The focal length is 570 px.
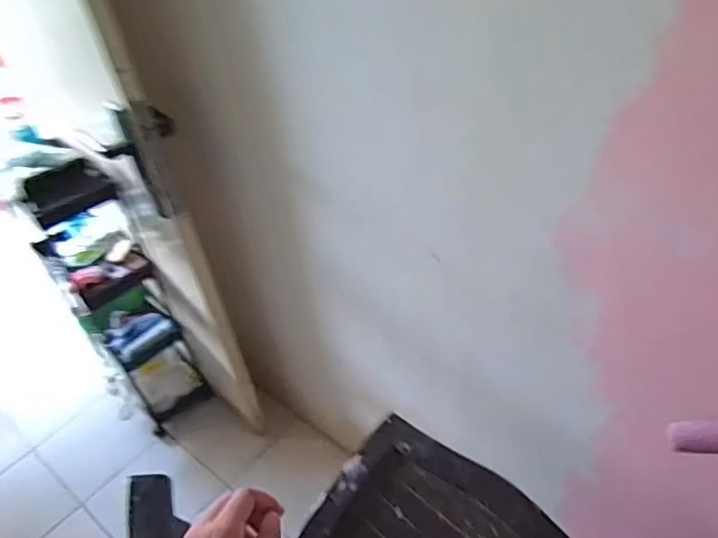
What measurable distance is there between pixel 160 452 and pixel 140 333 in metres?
0.471

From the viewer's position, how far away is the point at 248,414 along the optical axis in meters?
1.690

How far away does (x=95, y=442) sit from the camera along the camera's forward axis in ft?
6.190

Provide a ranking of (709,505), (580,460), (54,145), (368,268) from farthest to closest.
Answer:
(54,145), (368,268), (580,460), (709,505)

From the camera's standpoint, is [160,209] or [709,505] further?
[160,209]

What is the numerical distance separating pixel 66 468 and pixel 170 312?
64.6 centimetres

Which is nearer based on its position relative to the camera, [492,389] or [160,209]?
[492,389]

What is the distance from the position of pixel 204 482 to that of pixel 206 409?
0.799 ft

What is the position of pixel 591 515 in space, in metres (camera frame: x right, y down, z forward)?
(0.445, 0.472, 1.048)

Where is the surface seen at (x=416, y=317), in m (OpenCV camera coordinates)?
(0.114, 0.097, 1.117)

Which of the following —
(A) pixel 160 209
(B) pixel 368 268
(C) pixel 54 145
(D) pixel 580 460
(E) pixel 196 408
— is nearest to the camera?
(D) pixel 580 460

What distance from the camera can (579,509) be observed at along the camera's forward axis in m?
1.069

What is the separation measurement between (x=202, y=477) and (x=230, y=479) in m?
0.099

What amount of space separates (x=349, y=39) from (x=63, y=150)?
3.249 ft

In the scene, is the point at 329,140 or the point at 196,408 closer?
the point at 329,140

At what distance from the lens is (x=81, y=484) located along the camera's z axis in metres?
1.841

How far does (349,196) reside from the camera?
106.6 centimetres

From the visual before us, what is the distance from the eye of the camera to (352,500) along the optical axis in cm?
84.3

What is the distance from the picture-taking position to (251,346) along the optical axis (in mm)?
1794

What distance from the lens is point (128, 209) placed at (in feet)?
4.891

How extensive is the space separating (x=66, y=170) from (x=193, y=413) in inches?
36.31

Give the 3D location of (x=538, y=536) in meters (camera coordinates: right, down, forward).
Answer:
(0.251, 0.375, 0.767)

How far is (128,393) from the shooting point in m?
1.910
